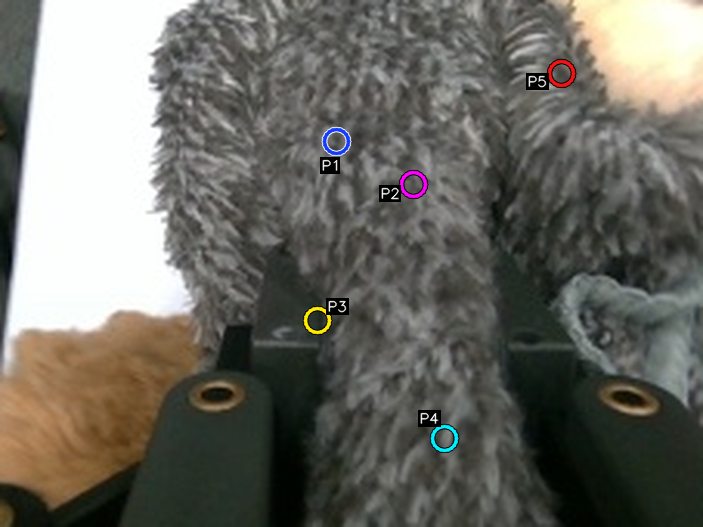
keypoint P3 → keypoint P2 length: 2.0 cm.
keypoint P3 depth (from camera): 7.8 cm.
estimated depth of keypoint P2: 8.2 cm.
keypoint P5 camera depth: 9.4 cm.
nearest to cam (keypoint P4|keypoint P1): Keypoint P4.
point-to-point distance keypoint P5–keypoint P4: 5.5 cm.
